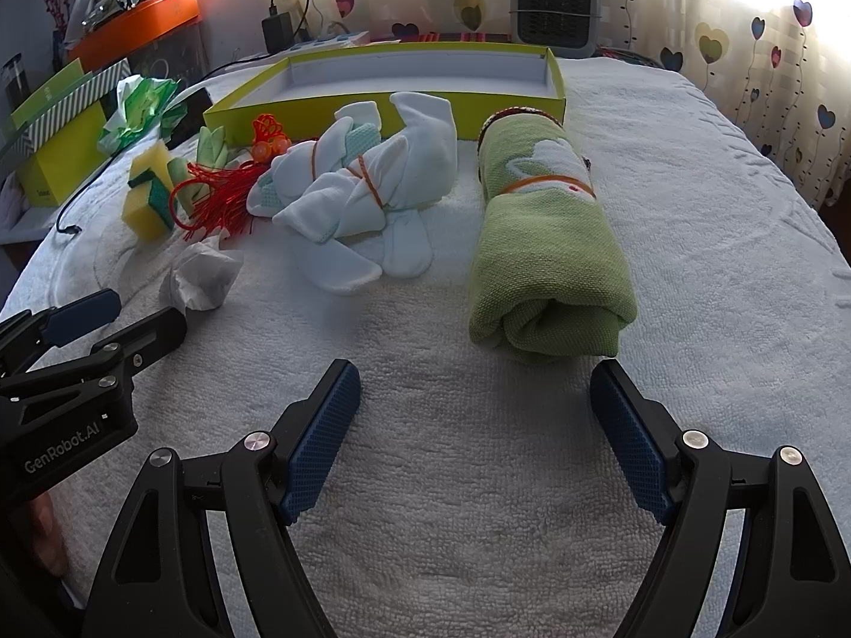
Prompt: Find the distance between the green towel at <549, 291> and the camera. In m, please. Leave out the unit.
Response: 0.098

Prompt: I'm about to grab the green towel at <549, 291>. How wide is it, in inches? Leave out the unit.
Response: 1.8

